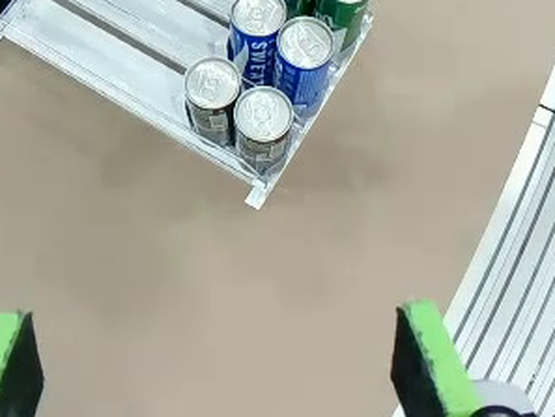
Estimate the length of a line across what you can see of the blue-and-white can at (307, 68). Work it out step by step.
Real size ≈ 4.8 cm
Edge pixels: (278, 63), (329, 72)
Apparent size = √((329 − 278)² + (72 − 63)²) = 52 px
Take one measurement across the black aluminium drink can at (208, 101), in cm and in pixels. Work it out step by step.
Real size ≈ 4.3 cm
Edge pixels: (185, 101), (234, 101)
Apparent size = 234 − 185 = 49 px
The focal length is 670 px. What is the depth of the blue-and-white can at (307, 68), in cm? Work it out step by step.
Depth = focal length × real size ÷ apparent size = 670 × 4.8 ÷ 52 = 61.8 cm
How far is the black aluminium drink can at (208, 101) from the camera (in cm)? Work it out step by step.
Depth = focal length × real size ÷ apparent size = 670 × 4.3 ÷ 49 = 58.8 cm
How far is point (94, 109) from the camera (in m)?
0.729
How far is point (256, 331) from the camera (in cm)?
63.9
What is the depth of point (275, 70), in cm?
65.4
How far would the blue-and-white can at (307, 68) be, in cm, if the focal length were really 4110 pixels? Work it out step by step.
Depth = focal length × real size ÷ apparent size = 4110 × 4.8 ÷ 52 = 379.4 cm
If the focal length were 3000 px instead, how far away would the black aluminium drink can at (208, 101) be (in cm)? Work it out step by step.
Depth = focal length × real size ÷ apparent size = 3000 × 4.3 ÷ 49 = 263.3 cm
